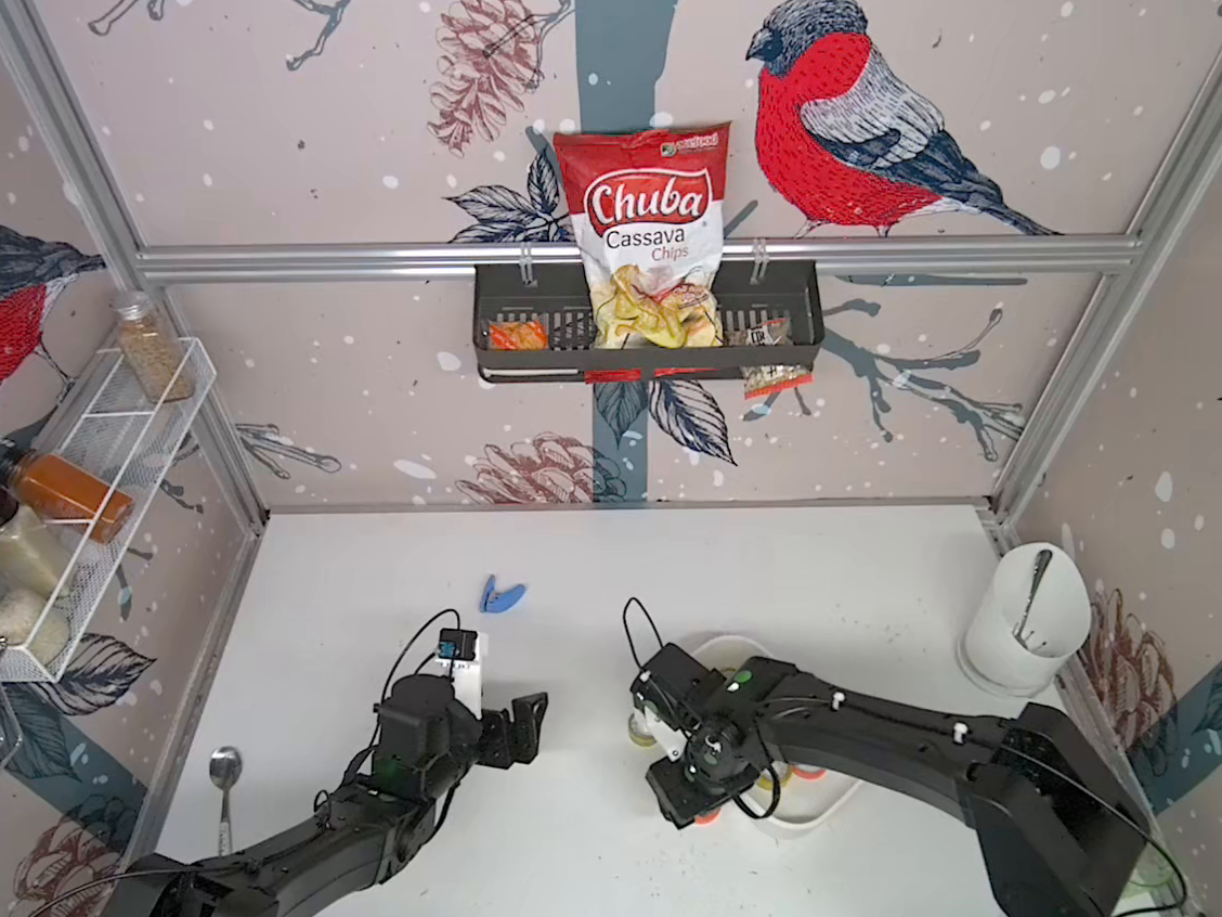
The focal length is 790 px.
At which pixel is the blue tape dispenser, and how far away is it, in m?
(495, 599), 1.092 m
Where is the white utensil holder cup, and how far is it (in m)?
(1029, 622), 0.976 m
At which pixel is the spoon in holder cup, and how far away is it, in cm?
(1040, 567), 96.4 cm
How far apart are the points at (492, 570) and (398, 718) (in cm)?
49.1
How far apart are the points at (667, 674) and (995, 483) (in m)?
0.81
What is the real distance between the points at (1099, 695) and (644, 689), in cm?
70.9
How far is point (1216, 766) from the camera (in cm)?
86.8
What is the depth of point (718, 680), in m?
0.72
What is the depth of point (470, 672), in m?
0.81
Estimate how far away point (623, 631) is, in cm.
74.4
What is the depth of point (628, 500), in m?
1.27
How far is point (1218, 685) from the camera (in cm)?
86.3
